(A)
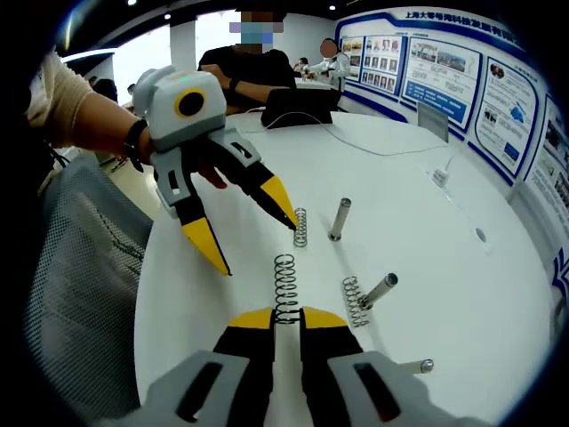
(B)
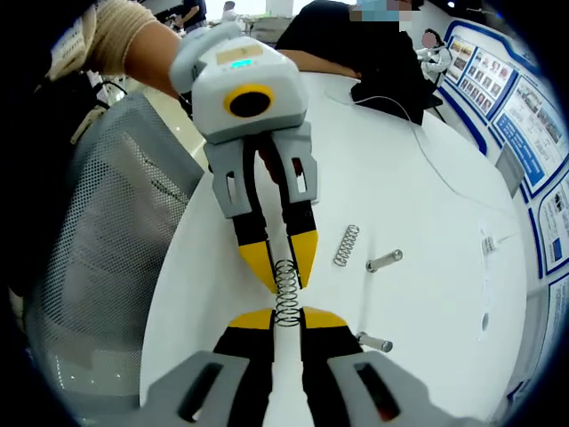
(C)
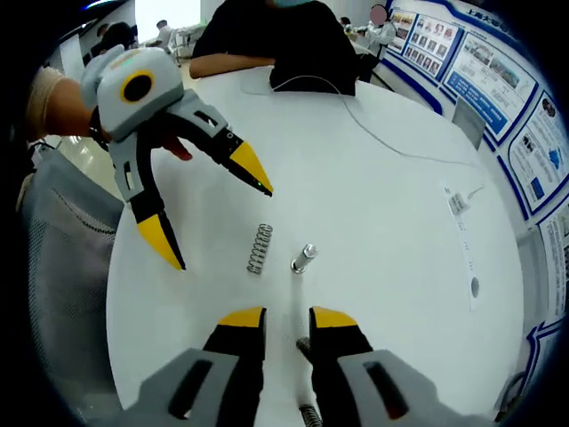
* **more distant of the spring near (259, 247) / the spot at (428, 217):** spot at (428, 217)
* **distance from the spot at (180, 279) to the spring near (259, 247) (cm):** 9.6
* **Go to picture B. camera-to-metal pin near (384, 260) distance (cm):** 17.9
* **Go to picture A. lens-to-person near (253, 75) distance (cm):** 52.9
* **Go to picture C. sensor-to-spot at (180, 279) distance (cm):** 17.2
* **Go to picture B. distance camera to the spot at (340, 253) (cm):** 21.7
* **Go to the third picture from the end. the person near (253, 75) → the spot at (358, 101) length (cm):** 339.3
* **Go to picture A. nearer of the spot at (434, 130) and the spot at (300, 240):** spot at (300, 240)
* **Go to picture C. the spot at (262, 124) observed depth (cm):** 29.7
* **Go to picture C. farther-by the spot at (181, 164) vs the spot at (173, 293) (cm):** 7.7
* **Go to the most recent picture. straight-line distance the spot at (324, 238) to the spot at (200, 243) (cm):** 14.3
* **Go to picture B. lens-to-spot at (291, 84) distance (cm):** 8.0
